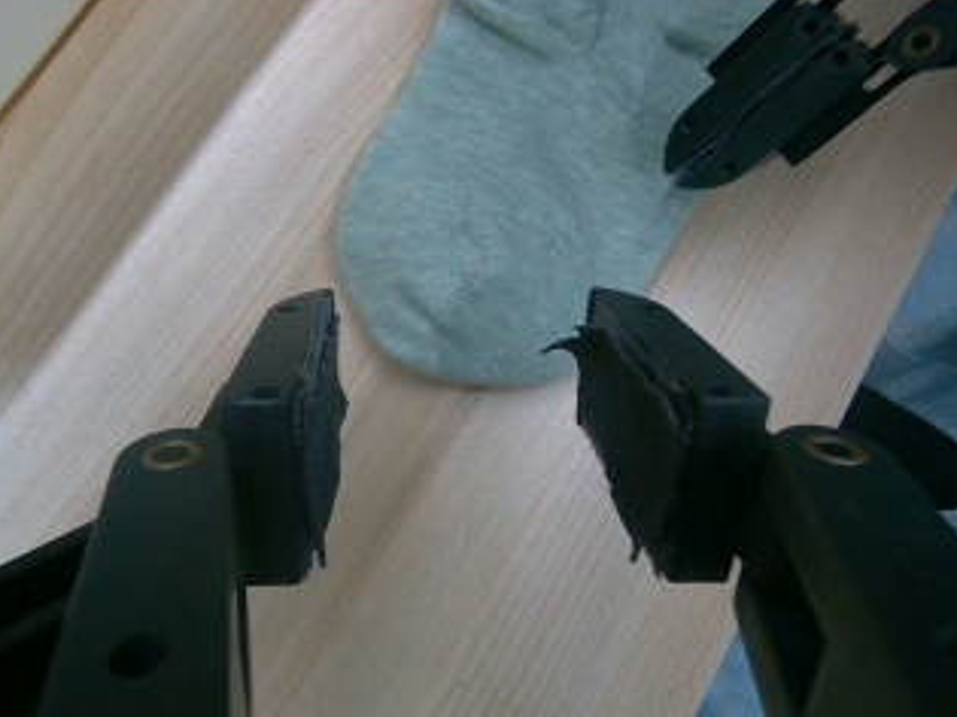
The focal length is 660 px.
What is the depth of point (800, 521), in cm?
6.4
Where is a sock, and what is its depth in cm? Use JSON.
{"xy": [517, 208], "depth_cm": 15.2}
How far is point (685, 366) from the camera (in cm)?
8.3
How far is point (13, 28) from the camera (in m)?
0.143
